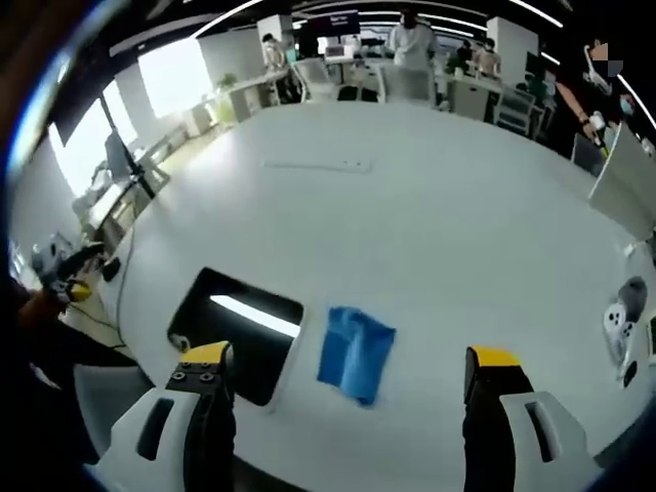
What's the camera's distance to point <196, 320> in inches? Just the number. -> 11.2
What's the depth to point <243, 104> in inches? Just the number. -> 121.7
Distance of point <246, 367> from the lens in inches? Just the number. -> 9.5
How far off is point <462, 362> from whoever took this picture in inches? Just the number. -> 8.7
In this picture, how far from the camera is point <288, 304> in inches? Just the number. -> 11.5
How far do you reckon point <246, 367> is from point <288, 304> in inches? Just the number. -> 4.3
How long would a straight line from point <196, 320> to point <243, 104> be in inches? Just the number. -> 170.3
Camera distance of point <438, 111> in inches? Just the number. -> 29.5
